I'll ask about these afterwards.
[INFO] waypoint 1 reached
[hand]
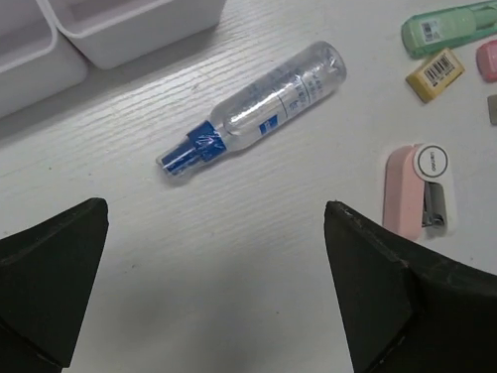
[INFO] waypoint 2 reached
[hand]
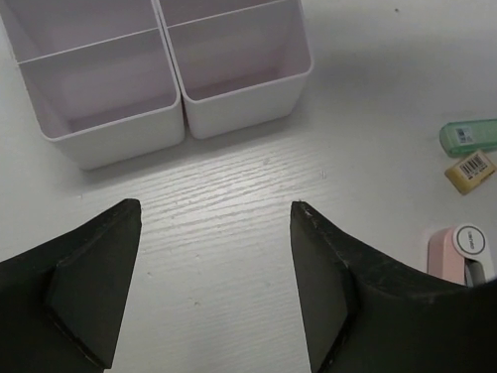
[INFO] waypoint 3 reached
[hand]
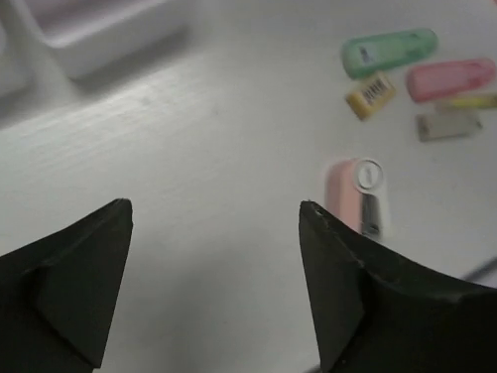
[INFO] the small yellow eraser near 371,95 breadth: 2.3 cm.
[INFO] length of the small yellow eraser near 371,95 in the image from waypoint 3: 3.5 cm.
